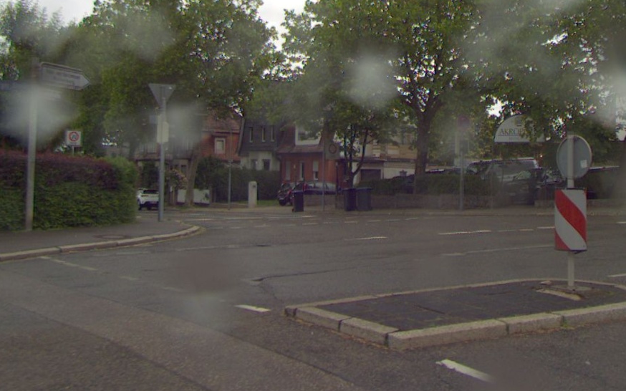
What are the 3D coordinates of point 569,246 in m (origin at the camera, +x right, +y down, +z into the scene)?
(2.53, 0.48, 7.00)

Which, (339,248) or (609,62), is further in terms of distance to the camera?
(609,62)

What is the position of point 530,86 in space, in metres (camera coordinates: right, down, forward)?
(8.23, -3.98, 26.33)

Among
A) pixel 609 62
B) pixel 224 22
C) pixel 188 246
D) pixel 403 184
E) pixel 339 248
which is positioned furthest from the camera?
pixel 224 22

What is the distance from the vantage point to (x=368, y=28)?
2811 cm

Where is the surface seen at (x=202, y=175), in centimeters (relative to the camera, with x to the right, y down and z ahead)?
(-874, -160, 5594)

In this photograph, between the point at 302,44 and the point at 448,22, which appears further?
the point at 302,44

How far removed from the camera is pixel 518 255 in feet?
23.4

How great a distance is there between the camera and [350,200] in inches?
1336

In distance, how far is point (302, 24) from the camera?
30352 mm

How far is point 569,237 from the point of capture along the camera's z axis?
22.9 feet

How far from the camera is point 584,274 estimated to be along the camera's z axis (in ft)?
22.5

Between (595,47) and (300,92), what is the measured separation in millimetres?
11962

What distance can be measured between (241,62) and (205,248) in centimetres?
3560

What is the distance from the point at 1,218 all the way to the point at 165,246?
12.5 ft

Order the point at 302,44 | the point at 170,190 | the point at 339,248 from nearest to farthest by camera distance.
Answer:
1. the point at 339,248
2. the point at 302,44
3. the point at 170,190

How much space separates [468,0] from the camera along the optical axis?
28.8 m

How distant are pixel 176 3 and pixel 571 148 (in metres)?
27.3

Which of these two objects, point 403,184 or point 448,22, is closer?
point 448,22

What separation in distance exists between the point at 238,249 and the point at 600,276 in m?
7.26

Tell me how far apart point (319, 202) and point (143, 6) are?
16868 mm

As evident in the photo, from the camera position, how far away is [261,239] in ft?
48.3

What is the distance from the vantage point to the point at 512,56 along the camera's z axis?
24784mm
